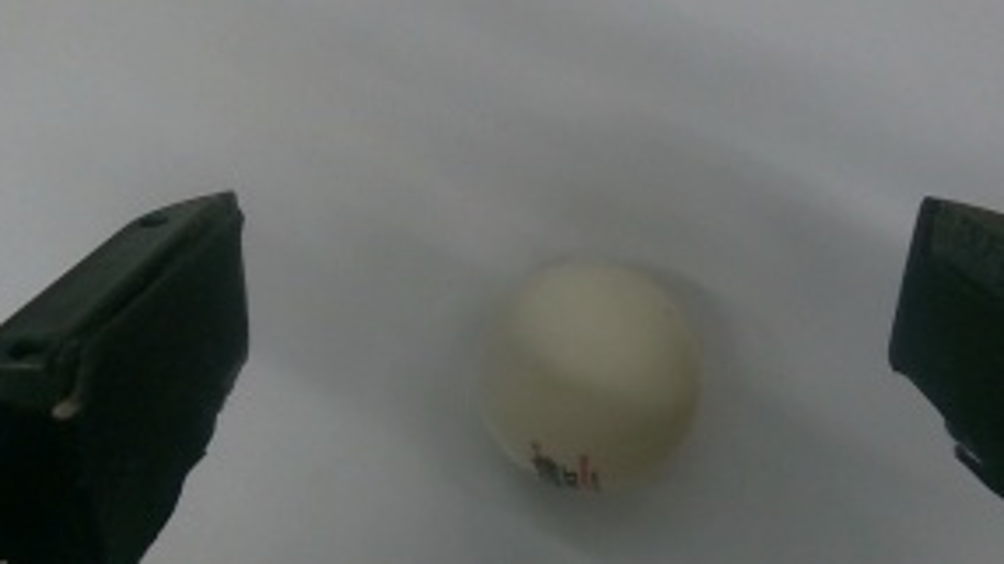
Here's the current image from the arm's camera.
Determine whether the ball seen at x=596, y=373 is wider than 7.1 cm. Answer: No
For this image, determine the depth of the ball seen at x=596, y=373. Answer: That's 0.124 m.
